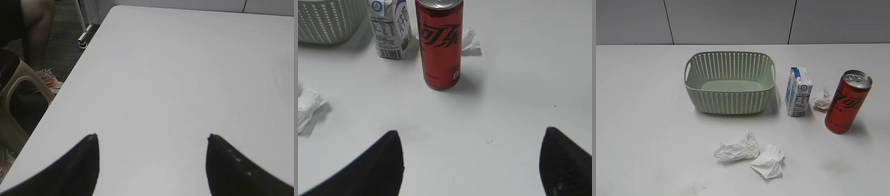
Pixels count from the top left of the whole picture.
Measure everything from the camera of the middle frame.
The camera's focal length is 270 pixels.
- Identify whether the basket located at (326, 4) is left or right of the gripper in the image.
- left
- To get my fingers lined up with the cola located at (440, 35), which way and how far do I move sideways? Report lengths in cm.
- left 3.5 cm
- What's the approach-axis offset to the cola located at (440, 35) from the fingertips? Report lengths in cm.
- 22.9 cm
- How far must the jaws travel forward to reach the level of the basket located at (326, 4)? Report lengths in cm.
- 29.0 cm
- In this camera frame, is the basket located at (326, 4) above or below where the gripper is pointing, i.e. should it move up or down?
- up
